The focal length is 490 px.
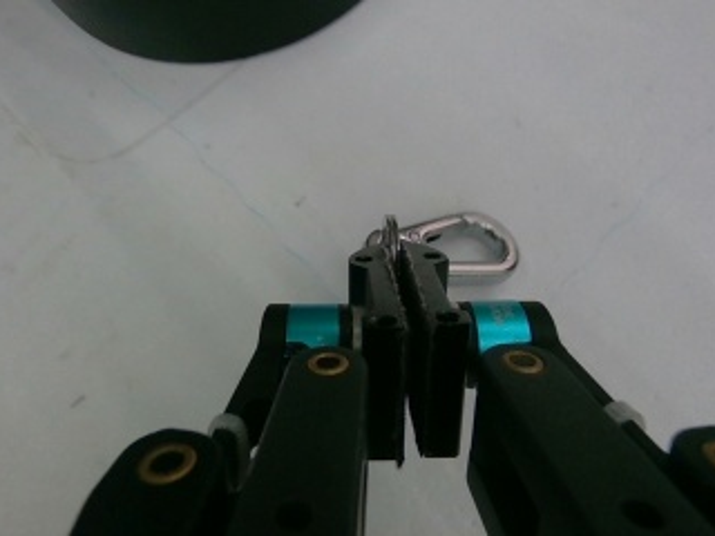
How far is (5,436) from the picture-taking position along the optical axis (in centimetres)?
13.6

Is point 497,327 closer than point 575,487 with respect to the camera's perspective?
No

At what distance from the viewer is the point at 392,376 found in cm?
7.7

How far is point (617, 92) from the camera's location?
0.530 feet

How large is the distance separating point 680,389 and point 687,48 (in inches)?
4.50

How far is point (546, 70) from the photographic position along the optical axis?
16.5cm

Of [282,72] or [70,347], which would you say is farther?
[282,72]

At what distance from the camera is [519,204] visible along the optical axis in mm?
151

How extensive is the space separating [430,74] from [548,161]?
4.9 centimetres

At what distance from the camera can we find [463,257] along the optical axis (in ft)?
0.484

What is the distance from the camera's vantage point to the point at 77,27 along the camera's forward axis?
17.7cm

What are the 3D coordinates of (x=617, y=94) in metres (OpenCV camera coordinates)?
(0.086, -0.057, 0.161)

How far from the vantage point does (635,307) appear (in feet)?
0.464

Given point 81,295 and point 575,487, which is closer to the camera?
point 575,487

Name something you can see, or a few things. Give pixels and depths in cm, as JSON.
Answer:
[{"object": "silver clip", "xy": [463, 242], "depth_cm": 14.9}]

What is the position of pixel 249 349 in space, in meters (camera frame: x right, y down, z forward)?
(-0.032, 0.024, 0.141)

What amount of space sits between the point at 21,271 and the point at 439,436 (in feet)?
0.467

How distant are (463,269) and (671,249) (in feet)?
0.204
